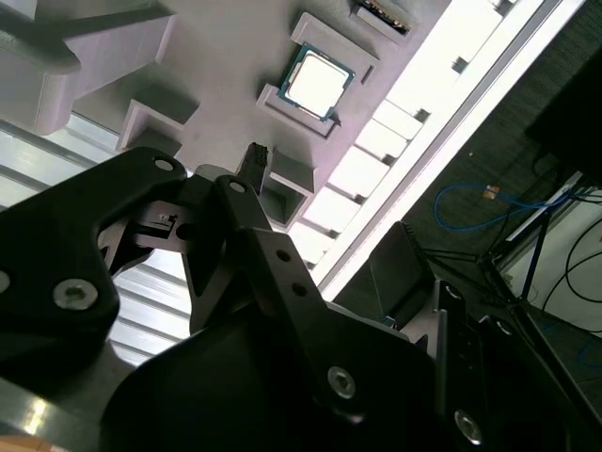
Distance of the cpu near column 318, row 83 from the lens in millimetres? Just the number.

237

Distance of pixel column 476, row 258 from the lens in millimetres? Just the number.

1270

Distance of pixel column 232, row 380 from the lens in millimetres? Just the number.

65

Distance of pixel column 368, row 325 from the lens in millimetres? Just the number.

91

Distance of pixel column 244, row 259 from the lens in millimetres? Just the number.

90

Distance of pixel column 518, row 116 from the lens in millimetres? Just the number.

1135

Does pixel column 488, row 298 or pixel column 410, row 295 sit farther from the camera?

pixel column 488, row 298

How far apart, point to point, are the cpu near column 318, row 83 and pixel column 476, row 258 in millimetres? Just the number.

1208

